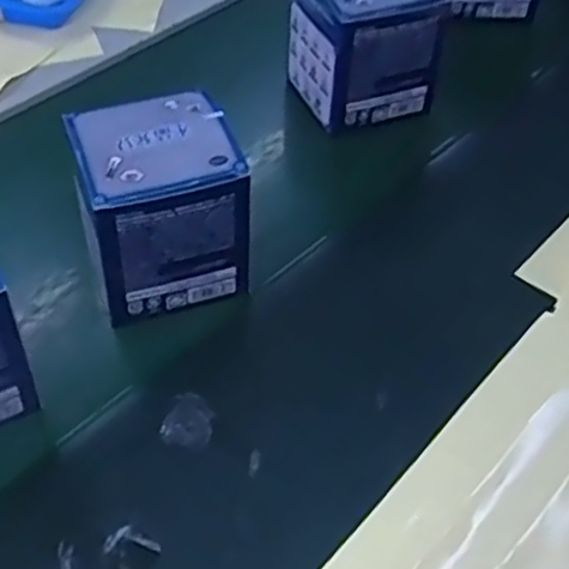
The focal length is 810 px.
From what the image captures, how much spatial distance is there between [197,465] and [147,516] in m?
0.033

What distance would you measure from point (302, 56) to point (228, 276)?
199mm

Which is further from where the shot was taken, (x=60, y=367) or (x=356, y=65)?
(x=356, y=65)

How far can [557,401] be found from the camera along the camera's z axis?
1.318 feet

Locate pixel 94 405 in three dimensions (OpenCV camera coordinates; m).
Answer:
(-0.104, 0.066, 0.444)

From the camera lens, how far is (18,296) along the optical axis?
1.525 ft

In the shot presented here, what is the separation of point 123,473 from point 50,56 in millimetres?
360

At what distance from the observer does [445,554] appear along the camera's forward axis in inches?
14.33

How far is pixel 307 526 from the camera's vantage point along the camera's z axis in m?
0.371

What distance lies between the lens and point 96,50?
2.035ft

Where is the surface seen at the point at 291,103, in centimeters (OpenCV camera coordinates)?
(0.5, -13.6, 60.8)

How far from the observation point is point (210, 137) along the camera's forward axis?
0.413m

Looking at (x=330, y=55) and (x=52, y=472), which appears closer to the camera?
(x=52, y=472)

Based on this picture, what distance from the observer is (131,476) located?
38.8cm

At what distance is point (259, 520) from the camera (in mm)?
370

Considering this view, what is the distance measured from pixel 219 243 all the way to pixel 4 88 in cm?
25.0

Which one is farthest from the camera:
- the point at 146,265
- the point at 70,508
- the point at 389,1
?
the point at 389,1

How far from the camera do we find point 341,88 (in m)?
0.541

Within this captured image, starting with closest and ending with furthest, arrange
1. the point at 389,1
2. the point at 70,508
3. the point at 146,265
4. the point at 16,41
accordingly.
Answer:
the point at 70,508 < the point at 146,265 < the point at 389,1 < the point at 16,41

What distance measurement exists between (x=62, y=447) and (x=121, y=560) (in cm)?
7.7

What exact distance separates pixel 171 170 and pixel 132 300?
8.1cm

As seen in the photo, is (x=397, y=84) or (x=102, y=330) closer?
(x=102, y=330)

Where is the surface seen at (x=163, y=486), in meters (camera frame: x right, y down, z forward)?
(-0.057, 0.094, 0.381)
